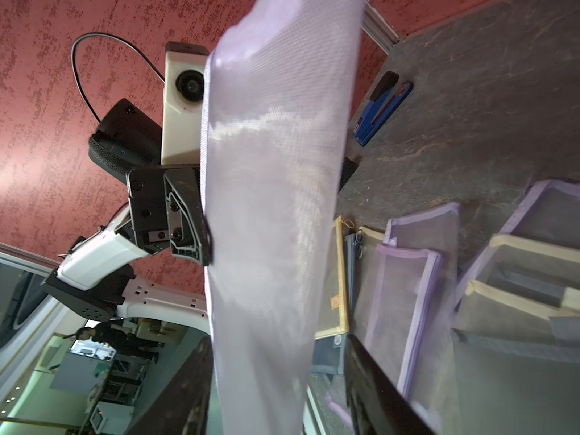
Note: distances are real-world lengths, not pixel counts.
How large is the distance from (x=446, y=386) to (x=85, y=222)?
2.840ft

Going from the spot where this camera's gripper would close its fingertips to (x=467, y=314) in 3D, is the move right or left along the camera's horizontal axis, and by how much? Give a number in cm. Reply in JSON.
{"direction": "right", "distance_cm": 19.2}

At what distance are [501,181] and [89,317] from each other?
645mm

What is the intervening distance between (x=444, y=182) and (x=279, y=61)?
15.88 inches

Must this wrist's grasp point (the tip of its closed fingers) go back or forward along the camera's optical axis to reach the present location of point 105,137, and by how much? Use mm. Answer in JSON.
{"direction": "forward", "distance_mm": 123}

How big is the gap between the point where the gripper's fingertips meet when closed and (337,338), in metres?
0.327

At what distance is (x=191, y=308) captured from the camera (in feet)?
1.557

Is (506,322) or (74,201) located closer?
(506,322)

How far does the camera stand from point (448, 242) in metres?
0.307

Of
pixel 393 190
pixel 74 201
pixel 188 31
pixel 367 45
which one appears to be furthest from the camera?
pixel 367 45

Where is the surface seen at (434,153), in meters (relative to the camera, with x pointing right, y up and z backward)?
(0.242, 0.101, -0.428)

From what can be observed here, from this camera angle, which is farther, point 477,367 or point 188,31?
point 188,31

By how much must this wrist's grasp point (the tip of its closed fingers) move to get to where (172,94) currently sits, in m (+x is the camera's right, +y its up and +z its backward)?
(-0.074, 0.127, -0.063)

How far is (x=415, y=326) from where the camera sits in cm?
29.2

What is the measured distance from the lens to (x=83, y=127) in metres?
0.592

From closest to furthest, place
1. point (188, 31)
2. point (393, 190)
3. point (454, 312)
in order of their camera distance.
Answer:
1. point (454, 312)
2. point (393, 190)
3. point (188, 31)

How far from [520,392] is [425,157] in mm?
319

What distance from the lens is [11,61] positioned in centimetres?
51.1

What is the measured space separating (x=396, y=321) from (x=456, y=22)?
22.42 inches

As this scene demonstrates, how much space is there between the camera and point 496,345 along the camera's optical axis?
250mm

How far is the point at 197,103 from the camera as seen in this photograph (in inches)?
6.65

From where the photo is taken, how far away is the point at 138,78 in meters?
0.593

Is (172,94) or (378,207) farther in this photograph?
(378,207)

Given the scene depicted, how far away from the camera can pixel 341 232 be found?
1.652 feet

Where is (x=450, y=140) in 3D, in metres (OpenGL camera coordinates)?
(0.259, 0.118, -0.414)

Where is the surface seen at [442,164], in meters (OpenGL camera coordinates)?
(0.242, 0.080, -0.406)

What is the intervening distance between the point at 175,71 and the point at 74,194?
28.13 inches
